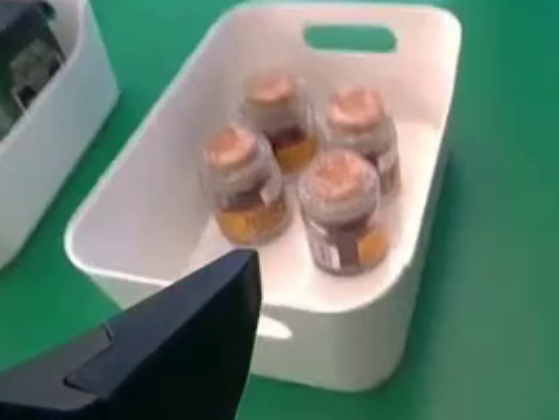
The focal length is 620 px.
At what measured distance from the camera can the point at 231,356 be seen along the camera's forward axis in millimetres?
95

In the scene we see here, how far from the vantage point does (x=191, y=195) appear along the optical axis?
0.35 m

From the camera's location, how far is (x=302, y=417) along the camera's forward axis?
0.916ft

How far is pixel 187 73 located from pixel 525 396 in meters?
0.23

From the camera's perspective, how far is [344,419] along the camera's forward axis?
10.77 inches

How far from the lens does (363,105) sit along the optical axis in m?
0.31

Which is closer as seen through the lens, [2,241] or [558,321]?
[558,321]

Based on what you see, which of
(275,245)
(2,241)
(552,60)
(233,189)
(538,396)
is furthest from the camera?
(552,60)

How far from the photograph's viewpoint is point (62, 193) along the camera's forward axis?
1.366ft

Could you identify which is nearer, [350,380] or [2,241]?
[350,380]

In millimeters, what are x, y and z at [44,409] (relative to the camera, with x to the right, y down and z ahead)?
(-20, 17, 59)

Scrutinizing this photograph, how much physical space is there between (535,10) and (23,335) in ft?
1.33

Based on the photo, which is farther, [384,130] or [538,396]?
[384,130]

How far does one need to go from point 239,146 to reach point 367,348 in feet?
0.39

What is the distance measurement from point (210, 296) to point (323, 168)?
208 mm

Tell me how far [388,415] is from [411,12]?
0.681 feet

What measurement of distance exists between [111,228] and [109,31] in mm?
309

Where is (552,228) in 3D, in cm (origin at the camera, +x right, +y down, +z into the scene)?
(14.5, 1.0, 31.2)

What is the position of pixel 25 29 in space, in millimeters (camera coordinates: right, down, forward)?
(-155, -113, 405)

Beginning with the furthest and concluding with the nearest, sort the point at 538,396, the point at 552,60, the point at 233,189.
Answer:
the point at 552,60 → the point at 233,189 → the point at 538,396

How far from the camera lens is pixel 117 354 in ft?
0.24

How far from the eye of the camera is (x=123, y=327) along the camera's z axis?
79 millimetres

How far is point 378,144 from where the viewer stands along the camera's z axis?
1.034ft
